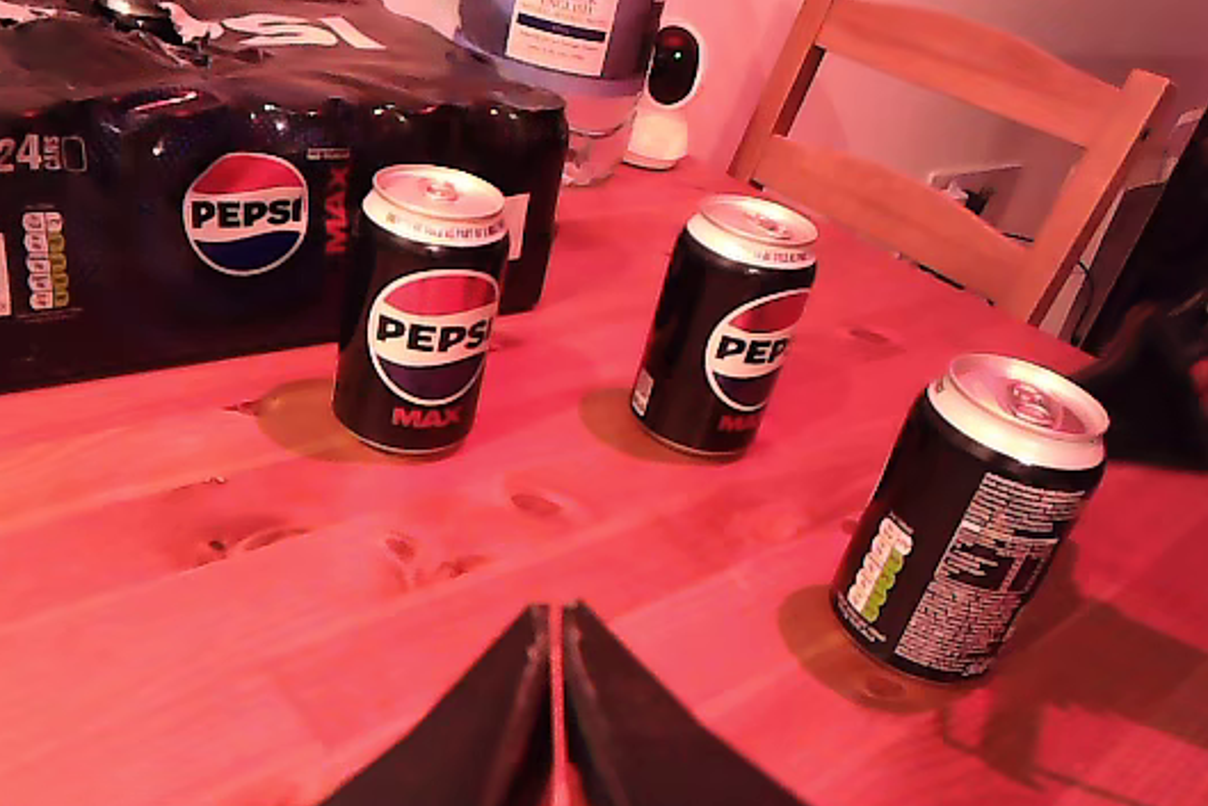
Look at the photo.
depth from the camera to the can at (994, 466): 34.0 centimeters.
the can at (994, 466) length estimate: 12.1 centimeters.
